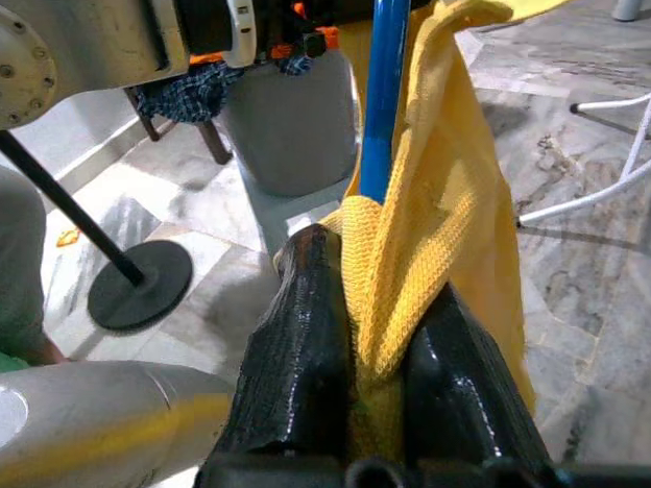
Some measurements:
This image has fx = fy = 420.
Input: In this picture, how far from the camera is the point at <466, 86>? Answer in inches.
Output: 4.2 in.
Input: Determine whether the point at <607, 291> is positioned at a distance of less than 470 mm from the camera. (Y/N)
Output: N.
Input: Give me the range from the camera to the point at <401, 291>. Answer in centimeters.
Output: 6.4 cm.
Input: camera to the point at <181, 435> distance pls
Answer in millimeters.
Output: 323 mm.
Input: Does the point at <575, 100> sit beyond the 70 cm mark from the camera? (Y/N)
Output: Y.
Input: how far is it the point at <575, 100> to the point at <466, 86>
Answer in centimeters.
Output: 141.2 cm.
